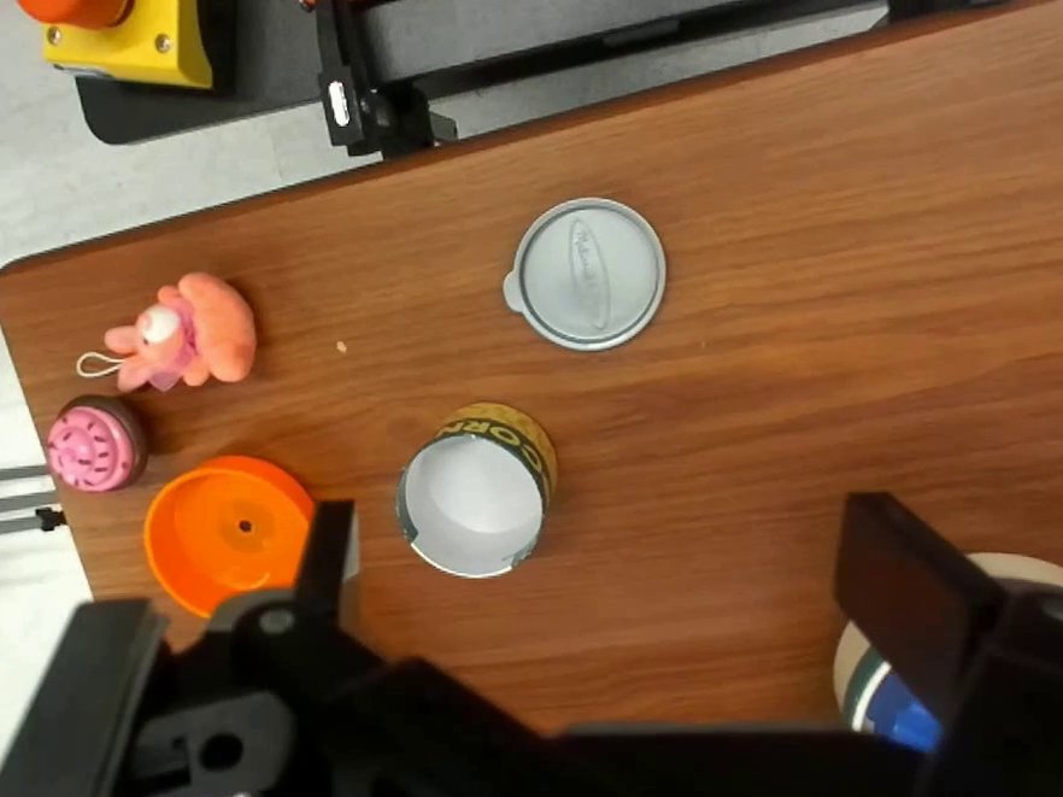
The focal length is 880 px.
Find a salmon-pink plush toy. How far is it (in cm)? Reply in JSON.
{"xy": [188, 341], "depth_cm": 42.0}
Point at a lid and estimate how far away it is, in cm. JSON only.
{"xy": [585, 279], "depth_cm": 38.6}
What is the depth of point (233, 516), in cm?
46.1
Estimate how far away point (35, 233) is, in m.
1.266
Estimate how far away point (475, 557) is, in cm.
38.1
